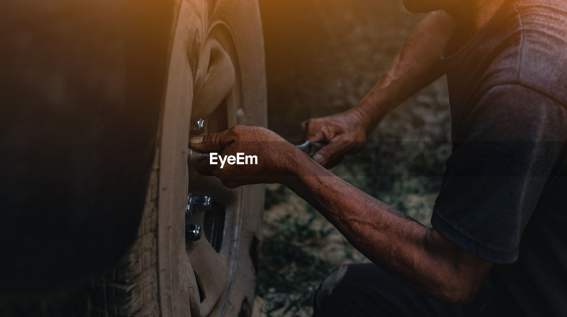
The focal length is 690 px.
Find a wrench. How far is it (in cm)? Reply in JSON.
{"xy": [303, 146], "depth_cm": 97.4}
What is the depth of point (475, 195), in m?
0.722
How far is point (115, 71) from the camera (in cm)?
63.2
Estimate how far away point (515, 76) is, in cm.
70.5
